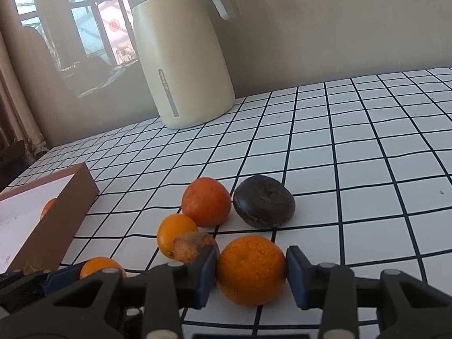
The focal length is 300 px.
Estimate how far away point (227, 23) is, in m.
0.487
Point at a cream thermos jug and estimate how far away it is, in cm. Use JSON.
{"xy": [177, 43], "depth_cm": 39.8}
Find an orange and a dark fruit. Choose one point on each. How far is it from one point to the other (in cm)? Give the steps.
Orange: pixel (251, 266), depth ≈ 12.5 cm
Dark fruit: pixel (262, 201), depth ≈ 20.4 cm
Gap in the image plane ≈ 2.4 cm
Depth gap = 20.4 − 12.5 = 7.9 cm
Total distance = √(gap in the image plane² + depth gap²) = √(2.4² + 7.9²) = 8.3 cm
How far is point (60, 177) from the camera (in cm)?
33.7
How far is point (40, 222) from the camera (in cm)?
22.6
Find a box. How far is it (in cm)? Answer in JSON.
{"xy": [1, 235], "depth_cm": 32.3}
